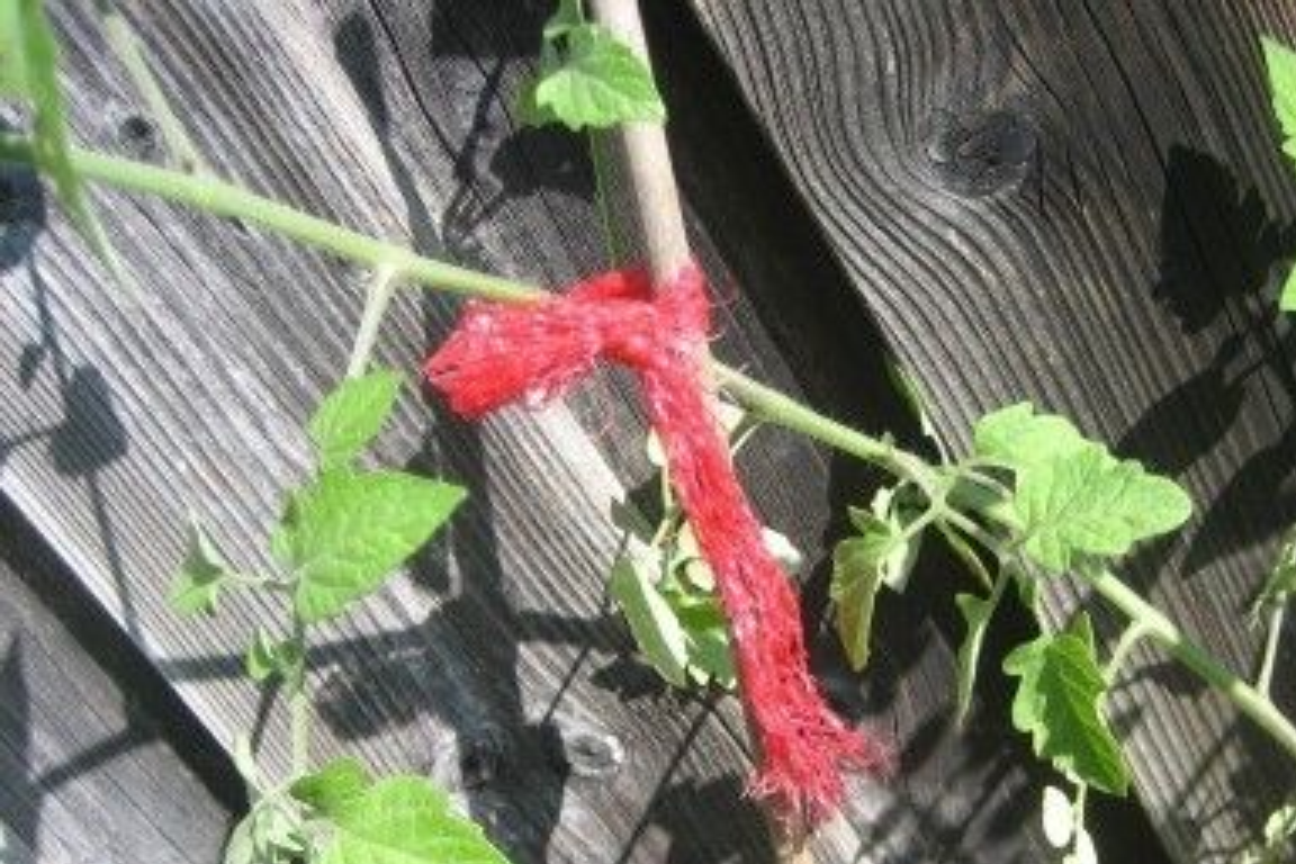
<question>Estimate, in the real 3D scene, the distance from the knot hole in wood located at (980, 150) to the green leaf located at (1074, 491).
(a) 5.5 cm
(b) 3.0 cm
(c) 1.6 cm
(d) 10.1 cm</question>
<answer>d</answer>
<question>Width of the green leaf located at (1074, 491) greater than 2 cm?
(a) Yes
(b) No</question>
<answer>a</answer>
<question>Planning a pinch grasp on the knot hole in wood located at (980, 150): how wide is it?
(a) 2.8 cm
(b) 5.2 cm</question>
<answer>a</answer>
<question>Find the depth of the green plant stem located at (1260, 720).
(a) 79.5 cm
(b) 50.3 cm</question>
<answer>a</answer>
